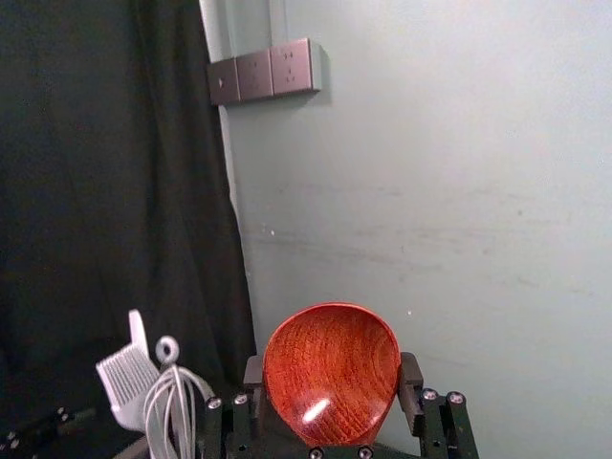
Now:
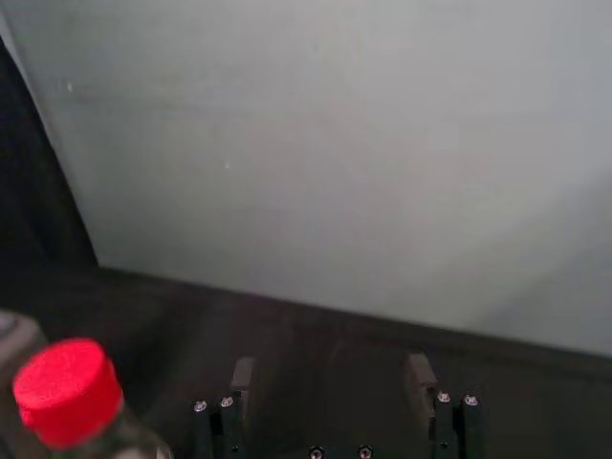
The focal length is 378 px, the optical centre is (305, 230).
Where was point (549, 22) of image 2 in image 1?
out of view
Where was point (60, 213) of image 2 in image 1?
[241, 335]
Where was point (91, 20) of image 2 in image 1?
[304, 184]
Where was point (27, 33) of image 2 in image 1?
[249, 191]
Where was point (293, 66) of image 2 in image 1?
[493, 232]
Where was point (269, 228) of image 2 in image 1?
[446, 379]
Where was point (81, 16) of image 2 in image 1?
[297, 181]
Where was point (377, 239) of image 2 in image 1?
[583, 414]
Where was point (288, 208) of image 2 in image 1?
[472, 363]
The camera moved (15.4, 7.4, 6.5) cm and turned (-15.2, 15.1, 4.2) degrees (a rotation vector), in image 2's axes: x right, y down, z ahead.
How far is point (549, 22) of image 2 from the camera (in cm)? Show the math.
In image 1: out of view, so can't triangulate
Depth by eye: about 47.1 cm
